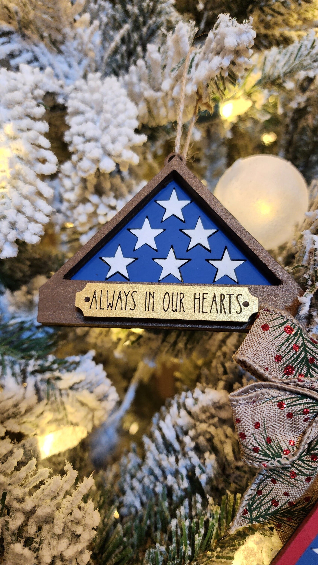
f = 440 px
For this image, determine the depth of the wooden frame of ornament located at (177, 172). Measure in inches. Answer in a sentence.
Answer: I'd say 6.4in.
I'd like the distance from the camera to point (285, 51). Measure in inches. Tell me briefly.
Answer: Maybe 7.6in.
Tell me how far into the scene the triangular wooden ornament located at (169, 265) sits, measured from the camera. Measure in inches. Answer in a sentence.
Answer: It's roughly 6.3in from the lens.
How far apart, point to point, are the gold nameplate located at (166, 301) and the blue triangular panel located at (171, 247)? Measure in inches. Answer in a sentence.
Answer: That's roughly 0.9in.
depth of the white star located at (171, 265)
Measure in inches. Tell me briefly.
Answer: Looks like 6.3in.
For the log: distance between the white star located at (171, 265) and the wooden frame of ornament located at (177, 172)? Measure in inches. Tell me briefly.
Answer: Close to 1.4in.
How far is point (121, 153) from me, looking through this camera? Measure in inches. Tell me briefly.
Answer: Roughly 6.9in from the viewpoint.
